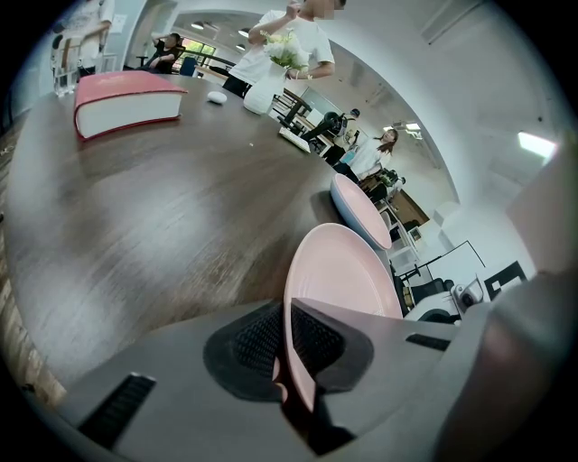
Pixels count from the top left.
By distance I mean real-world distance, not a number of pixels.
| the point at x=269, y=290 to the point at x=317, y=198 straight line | 217 millimetres |
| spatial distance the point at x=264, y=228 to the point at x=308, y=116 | 2784 millimetres |
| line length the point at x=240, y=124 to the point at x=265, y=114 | 358 millimetres |
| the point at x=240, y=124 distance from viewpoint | 280 millimetres |
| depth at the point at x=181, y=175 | 121 millimetres |
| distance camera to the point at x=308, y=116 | 1978 millimetres |
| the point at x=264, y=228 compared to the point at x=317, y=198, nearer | the point at x=264, y=228 |
